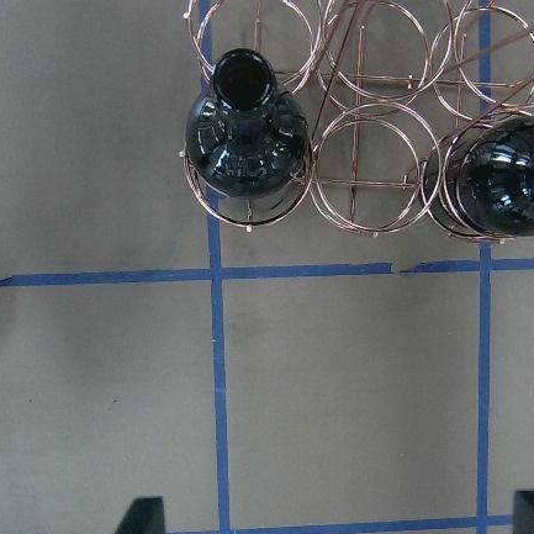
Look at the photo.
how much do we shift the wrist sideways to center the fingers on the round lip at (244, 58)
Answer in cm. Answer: left: 3.2 centimeters
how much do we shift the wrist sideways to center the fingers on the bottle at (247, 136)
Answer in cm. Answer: left: 3.5 centimeters
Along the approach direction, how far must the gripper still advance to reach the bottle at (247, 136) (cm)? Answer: 13.8 centimeters
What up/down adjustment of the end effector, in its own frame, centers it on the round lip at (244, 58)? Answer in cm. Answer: up: 14.9 centimeters
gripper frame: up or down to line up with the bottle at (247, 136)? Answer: up
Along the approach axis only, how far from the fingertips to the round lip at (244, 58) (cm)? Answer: 8.9 centimeters
